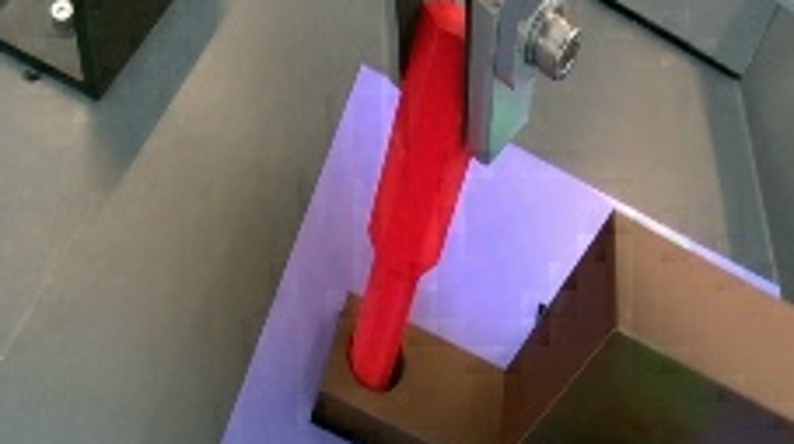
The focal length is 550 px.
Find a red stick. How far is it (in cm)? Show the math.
Pixel: (424, 166)
Endpoints: (378, 186), (453, 204)
Size in the image = sqrt((453 - 378)**2 + (204 - 186)**2) = 77 px
Actual size ~ 2.2 cm
Distance from the camera = focal length * actual size / size in the image = 550 * 2.2 / 77 = 15.7 cm
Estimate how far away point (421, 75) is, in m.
0.139
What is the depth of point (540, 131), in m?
0.363
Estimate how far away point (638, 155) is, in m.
0.383
